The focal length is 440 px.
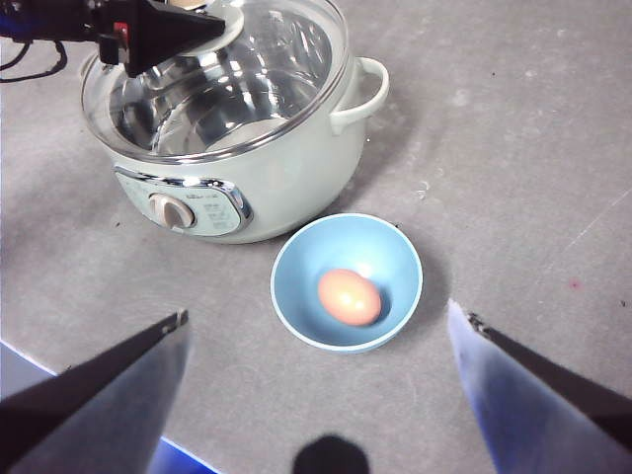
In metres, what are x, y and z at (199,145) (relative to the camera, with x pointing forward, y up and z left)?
(0.483, 0.097, 0.134)

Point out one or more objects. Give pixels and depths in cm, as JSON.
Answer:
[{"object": "plate", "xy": [297, 297], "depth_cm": 38.0}, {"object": "table", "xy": [513, 129], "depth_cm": 47.7}, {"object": "steamer", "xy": [287, 189], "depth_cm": 37.5}, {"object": "egg", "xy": [348, 297], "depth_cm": 36.3}, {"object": "lid", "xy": [287, 69], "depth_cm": 47.7}]

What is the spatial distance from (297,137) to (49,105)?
47.3cm

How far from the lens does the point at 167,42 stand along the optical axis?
13.45 inches

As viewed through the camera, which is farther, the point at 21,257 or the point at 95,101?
the point at 21,257

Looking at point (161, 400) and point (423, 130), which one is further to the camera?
point (423, 130)

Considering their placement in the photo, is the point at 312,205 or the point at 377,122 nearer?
the point at 312,205

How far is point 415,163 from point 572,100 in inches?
7.34

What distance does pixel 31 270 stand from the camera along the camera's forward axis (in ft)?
1.553

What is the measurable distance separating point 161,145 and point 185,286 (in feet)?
0.475

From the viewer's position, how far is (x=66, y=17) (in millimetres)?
308

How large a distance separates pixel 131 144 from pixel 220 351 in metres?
0.191

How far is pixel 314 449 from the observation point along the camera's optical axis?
1.111ft

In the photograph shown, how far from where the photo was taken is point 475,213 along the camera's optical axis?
42.9 cm

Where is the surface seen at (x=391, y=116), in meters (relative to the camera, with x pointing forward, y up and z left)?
(0.516, 0.139, -0.078)

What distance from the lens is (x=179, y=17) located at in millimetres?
334

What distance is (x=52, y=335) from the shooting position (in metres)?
0.427

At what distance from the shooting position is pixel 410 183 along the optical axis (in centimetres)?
46.1
